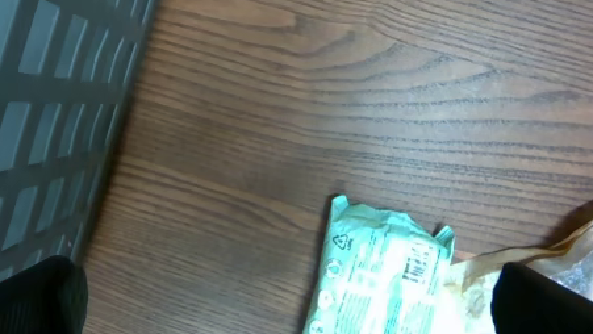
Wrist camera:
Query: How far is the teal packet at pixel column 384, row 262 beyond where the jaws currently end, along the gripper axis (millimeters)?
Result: 126 millimeters.
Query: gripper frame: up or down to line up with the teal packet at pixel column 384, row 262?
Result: Down.
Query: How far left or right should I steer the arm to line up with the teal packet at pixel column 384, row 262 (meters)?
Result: Right 0.062 meters.
